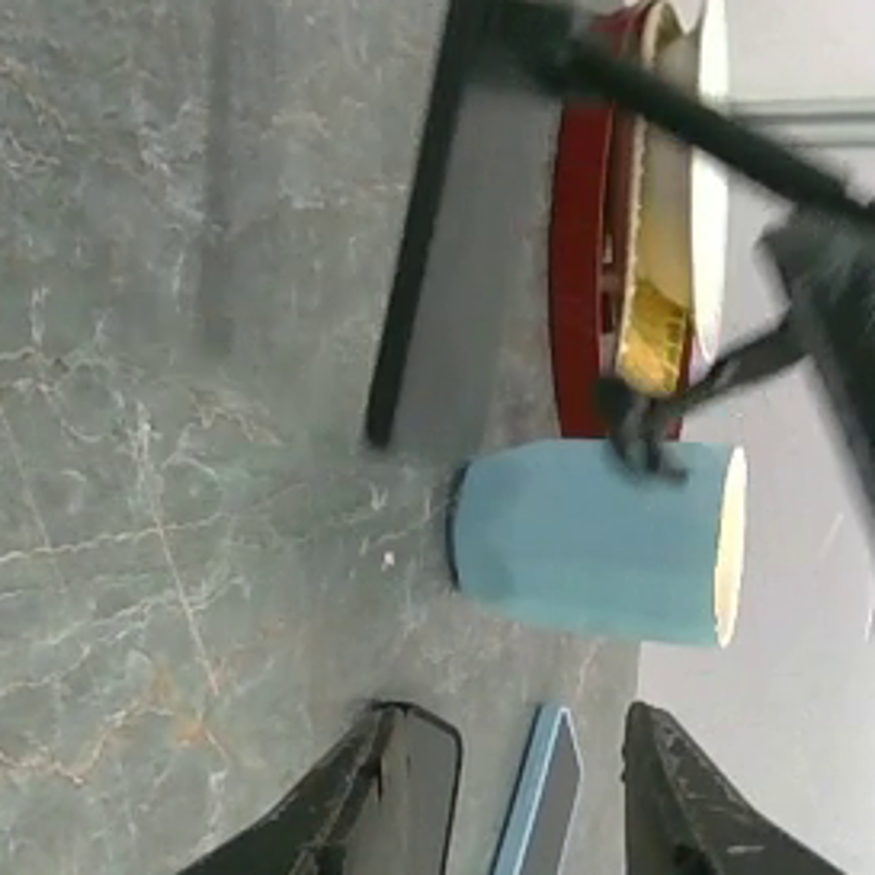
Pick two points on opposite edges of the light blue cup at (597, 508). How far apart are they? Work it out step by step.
Physical span ≈ 7.5 cm
Endpoints: (592, 631), (600, 442)
Span in pixels = √((600 - 592)² + (631 - 442)²) = 189 px
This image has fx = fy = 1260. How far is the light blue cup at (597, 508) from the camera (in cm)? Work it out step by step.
Depth = focal length · physical span / span in pixels = 1260 · 7.5 / 189 = 50.0 cm
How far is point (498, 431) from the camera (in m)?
0.568
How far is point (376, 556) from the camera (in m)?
0.442
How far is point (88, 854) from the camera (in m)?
0.291
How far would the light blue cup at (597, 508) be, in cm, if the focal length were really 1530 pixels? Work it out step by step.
Depth = focal length · physical span / span in pixels = 1530 · 7.5 / 189 = 60.7 cm
